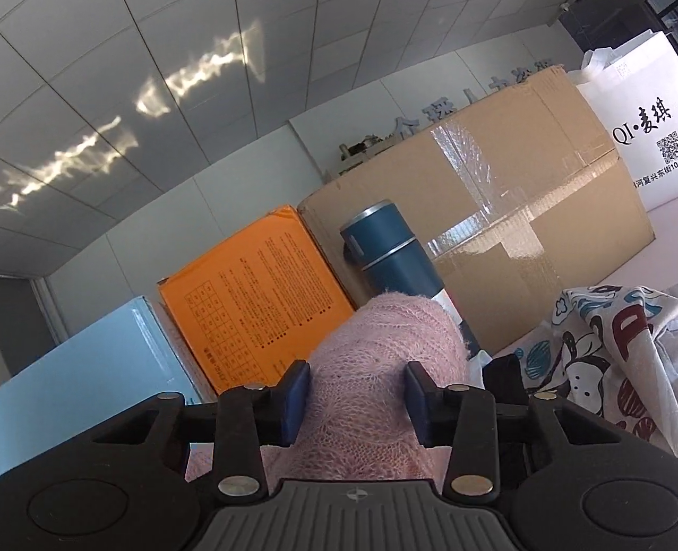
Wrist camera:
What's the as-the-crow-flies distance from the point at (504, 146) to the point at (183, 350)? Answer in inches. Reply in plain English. Straight-line distance, the point at (504, 146) to the point at (183, 350): 17.7 inches.
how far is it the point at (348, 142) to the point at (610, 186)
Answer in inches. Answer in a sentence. Between the point at (348, 142) and the point at (610, 186), the distance is 152.7 inches.
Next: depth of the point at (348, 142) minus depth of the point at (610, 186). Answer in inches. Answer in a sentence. The distance from the camera to the point at (348, 142) exceeds that to the point at (610, 186) by 143.6 inches.
